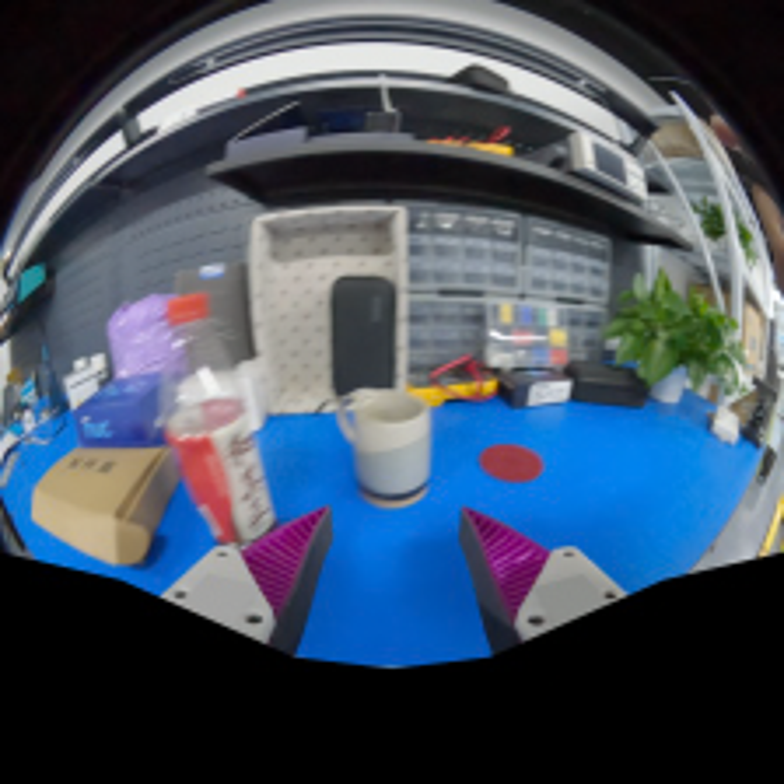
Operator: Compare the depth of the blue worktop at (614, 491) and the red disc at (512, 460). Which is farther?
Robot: The red disc is farther.
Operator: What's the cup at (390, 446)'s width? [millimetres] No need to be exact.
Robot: Somewhere near 77 millimetres.
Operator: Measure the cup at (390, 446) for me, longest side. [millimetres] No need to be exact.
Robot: 118 millimetres.
